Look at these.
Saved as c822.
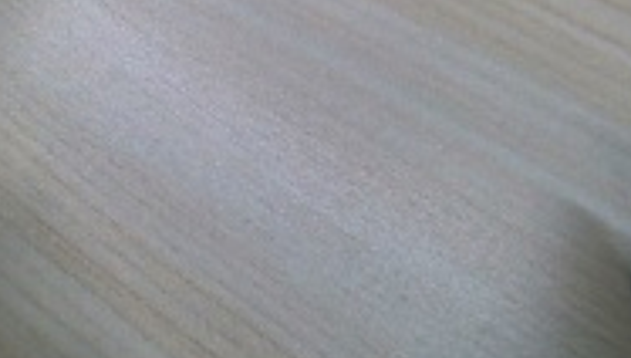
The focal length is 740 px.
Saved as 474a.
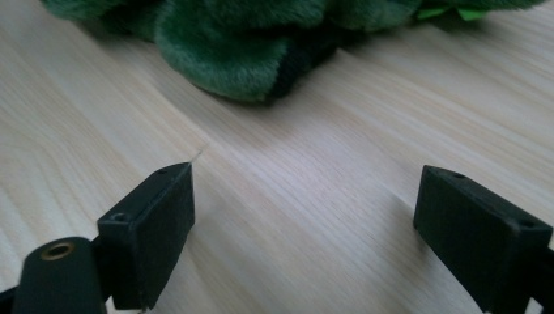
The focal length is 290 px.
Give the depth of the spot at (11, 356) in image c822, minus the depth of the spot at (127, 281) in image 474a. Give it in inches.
1.2 in
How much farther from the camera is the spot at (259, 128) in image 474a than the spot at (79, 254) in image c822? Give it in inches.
1.0 in
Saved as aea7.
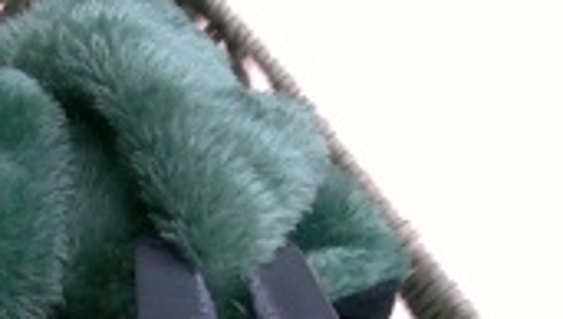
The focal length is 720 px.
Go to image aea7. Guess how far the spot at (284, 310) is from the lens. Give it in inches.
About 3.5 in
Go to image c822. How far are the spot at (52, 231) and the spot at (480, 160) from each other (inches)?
About 2.4 in
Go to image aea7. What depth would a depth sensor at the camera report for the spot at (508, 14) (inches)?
About 21.4 in
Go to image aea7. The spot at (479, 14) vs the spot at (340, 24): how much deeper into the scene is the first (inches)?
About 2.9 in
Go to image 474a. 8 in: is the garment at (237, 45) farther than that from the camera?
Nope
